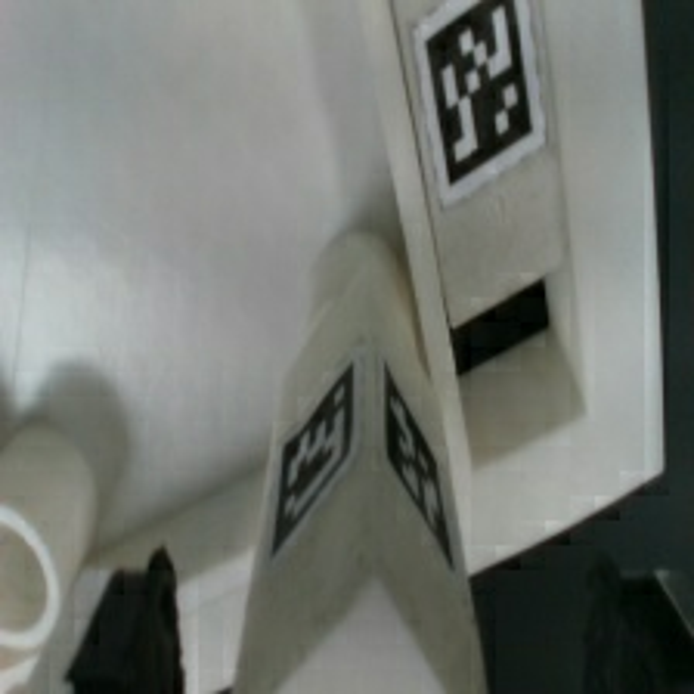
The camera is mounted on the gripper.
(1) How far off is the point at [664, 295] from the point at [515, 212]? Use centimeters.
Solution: 7.0 centimeters.
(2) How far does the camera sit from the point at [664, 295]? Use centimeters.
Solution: 15.6 centimeters.
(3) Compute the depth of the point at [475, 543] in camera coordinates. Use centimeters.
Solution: 14.5 centimeters.
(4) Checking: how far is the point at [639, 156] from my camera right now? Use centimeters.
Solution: 11.6 centimeters.
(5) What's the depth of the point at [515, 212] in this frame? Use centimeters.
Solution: 12.0 centimeters.
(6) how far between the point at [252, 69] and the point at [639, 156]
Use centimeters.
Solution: 10.0 centimeters.
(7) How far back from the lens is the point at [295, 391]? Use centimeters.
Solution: 12.1 centimeters.
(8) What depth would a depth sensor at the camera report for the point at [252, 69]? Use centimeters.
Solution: 13.7 centimeters.
